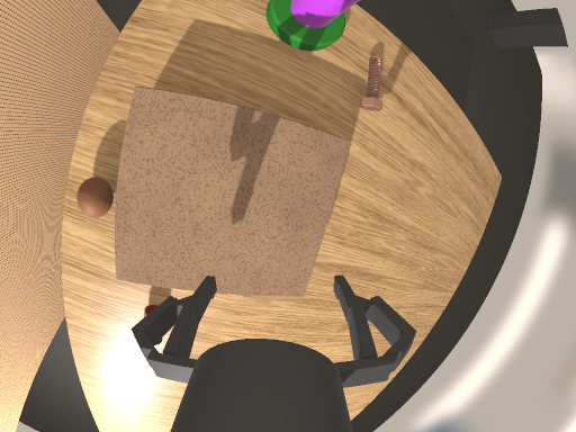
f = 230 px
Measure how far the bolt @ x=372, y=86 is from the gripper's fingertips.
24.2 cm.
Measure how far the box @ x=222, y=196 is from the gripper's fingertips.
8.4 cm.
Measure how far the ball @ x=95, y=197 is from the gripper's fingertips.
17.8 cm.
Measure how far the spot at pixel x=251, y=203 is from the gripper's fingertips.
7.2 cm.
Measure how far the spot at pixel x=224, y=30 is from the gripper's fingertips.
25.1 cm.
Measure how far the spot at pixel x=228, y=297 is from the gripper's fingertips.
12.5 cm.
